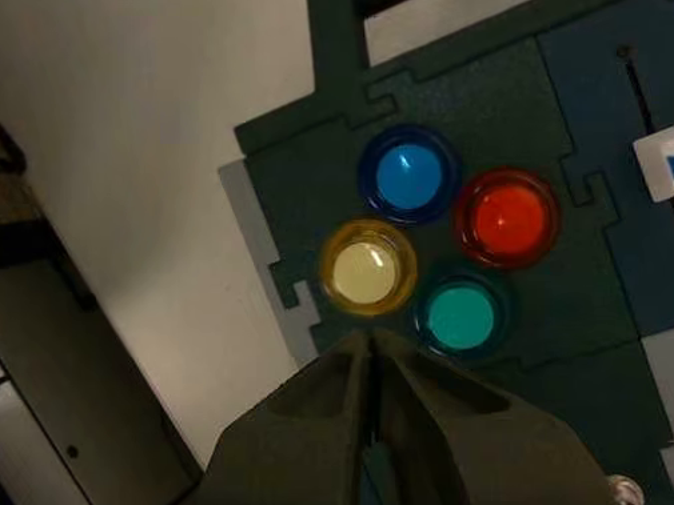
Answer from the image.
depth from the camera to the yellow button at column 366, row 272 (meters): 0.190
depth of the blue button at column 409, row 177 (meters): 0.181
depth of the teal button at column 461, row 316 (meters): 0.183
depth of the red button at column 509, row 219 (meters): 0.176
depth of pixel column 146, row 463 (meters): 0.475
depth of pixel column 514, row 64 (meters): 0.177
